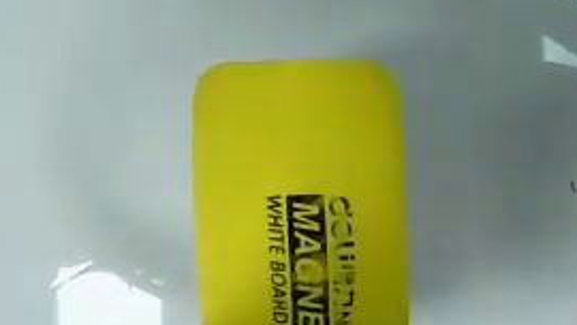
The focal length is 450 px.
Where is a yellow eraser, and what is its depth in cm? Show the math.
Position in the image: (300, 167)
Edges: (200, 282), (407, 274)
Size in the image = sqrt((407 - 200)^2 + (282 - 274)^2) = 207 px
True size ≈ 4.4 cm
Depth = focal length * true size / size in the image = 450 * 4.4 / 207 = 9.6 cm
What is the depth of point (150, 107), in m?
0.21
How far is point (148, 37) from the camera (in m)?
0.21
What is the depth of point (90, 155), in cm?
20.5
